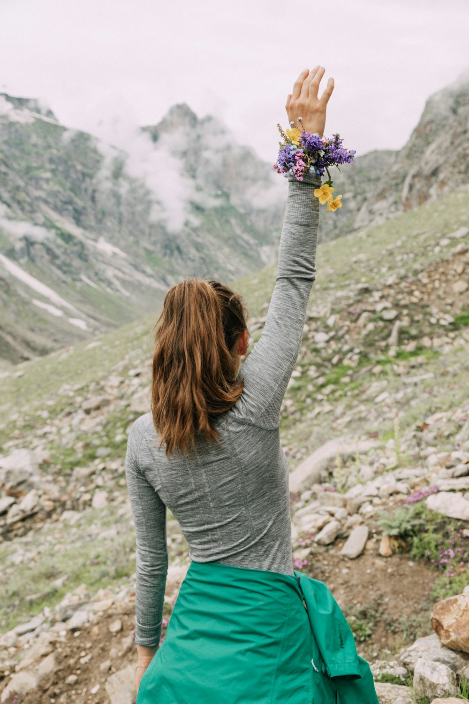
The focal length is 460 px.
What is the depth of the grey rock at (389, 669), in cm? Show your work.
Endpoints: (370, 670), (407, 671)
Physical size ≈ 30.1 cm
Size in pixels = √((407 - 370)² + (671 - 670)²) = 37 px
Distance = focal length · physical size / size in pixels = 460 · 30.1 / 37 = 374.2 cm
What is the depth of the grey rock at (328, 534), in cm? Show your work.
Endpoints: (339, 521), (319, 544)
Physical size ≈ 36.2 cm
Size in pixels = √((339 - 319)² + (544 - 521)²) = 30 px
Distance = focal length · physical size / size in pixels = 460 · 36.2 / 30 = 555.1 cm
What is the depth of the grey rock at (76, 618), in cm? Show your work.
Endpoints: (68, 630), (87, 611)
Physical size ≈ 32.6 cm
Size in pixels = √((87 - 68)² + (630 - 611)²) = 27 px
Distance = focal length · physical size / size in pixels = 460 · 32.6 / 27 = 555.4 cm
